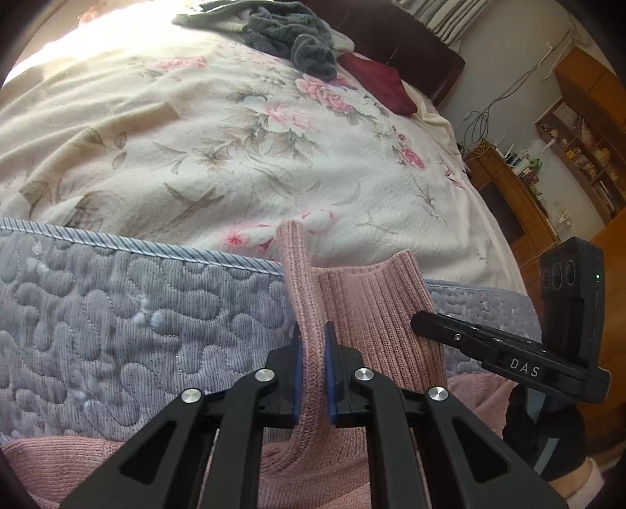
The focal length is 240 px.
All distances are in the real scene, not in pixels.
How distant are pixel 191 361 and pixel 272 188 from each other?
16.5 centimetres

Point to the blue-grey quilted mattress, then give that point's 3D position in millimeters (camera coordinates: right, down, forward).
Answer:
[129, 325], at (-107, 34, 107)

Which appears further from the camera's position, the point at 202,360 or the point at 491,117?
the point at 491,117

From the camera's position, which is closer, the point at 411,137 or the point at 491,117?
the point at 411,137

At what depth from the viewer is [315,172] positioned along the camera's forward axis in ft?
0.895

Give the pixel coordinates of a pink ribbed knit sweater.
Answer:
(375, 309)

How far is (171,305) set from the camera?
12.9cm

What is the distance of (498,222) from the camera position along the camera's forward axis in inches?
57.49

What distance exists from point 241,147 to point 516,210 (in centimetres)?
192.6

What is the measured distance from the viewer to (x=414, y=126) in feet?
2.375

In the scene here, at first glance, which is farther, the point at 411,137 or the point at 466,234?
the point at 411,137

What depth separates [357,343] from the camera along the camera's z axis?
0.520 ft

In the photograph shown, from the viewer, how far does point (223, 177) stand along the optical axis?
18.9 centimetres

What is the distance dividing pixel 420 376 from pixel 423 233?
0.236m

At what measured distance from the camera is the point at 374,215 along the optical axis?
29.0 cm

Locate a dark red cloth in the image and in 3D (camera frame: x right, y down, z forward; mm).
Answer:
(379,82), at (247, -683, 672)

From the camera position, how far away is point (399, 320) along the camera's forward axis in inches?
7.00

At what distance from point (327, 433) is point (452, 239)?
0.384 meters

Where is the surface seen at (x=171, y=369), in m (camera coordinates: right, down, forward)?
(-0.084, 0.061, 0.116)

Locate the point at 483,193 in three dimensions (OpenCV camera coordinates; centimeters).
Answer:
(143.0, -61.4, 157.4)
